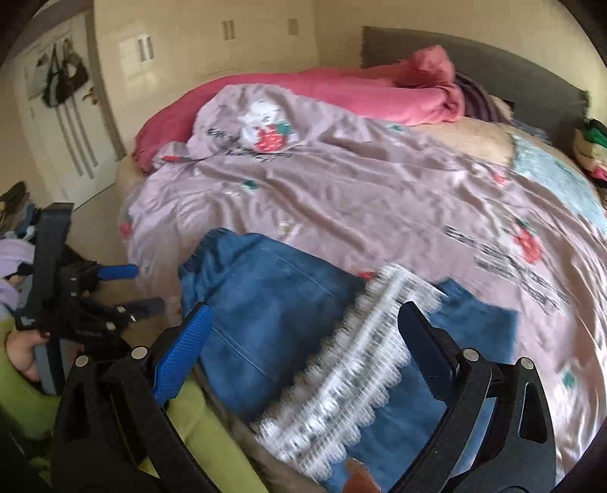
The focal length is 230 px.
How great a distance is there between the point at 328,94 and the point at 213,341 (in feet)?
2.32

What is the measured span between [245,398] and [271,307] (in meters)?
0.09

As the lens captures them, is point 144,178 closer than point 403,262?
No

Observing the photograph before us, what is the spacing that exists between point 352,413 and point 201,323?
0.14 metres

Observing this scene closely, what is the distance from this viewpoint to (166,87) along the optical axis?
1432 millimetres

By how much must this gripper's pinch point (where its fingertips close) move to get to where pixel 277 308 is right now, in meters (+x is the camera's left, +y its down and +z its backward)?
(0.025, 0.028, -0.090)

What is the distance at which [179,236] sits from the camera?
0.33m

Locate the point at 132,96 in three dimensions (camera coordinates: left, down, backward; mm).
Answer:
(1401, -1199, -1249)

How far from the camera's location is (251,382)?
17.7 cm

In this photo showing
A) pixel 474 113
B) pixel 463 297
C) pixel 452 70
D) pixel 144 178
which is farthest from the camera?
pixel 474 113

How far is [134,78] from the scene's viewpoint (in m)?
1.17

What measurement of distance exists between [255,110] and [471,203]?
0.52m

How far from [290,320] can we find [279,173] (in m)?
0.29

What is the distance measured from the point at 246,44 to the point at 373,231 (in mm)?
2433

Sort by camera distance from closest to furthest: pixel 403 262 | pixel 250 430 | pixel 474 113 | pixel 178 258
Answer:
1. pixel 250 430
2. pixel 403 262
3. pixel 178 258
4. pixel 474 113

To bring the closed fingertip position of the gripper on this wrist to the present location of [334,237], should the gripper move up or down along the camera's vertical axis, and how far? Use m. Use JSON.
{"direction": "up", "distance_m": 0.044}

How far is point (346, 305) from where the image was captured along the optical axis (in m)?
0.21

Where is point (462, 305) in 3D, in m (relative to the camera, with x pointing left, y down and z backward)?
(-0.159, 0.063, -0.189)

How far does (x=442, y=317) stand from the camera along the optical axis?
185mm

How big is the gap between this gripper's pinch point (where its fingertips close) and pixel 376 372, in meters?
0.10

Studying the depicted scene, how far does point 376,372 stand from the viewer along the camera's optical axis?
0.527ft

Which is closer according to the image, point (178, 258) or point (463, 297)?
point (463, 297)

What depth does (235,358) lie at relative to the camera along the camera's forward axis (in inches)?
7.35

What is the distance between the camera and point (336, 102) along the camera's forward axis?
1.974ft

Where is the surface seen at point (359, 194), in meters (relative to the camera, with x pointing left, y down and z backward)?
(-0.089, -0.076, -0.361)

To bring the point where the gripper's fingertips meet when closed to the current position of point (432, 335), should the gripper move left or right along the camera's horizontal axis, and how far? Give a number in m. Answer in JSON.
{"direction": "right", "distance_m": 0.052}
